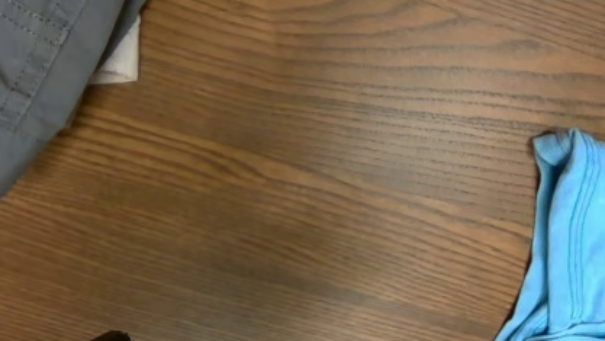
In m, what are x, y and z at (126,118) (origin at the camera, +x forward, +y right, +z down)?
(0.311, -0.108, -0.032)

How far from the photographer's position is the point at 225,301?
0.315m

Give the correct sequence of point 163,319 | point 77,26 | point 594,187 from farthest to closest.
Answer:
1. point 163,319
2. point 594,187
3. point 77,26

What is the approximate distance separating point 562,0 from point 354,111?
0.153 meters

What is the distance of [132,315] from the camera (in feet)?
1.047

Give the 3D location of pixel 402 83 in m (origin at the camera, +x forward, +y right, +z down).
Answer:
(0.300, 0.065, -0.056)

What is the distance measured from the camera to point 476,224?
30.3cm

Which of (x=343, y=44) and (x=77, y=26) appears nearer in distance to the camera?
(x=77, y=26)

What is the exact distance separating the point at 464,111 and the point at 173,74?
18.6 centimetres

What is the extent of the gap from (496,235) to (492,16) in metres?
0.144

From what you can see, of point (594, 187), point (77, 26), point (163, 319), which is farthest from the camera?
point (163, 319)

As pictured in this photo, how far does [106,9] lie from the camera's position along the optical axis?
25.5 cm

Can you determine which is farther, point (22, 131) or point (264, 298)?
point (264, 298)

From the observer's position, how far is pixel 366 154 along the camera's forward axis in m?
0.304

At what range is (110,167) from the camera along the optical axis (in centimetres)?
31.4

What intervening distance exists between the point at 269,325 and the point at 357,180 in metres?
0.113

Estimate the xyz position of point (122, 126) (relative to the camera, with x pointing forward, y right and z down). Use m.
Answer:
(0.312, -0.111, -0.027)

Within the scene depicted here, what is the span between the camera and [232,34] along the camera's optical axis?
30.4 centimetres

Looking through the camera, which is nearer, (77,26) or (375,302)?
(77,26)

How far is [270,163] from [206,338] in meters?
0.124

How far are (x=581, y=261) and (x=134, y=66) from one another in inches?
12.30

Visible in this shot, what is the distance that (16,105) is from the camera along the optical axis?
0.250 metres

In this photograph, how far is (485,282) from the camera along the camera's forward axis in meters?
0.305
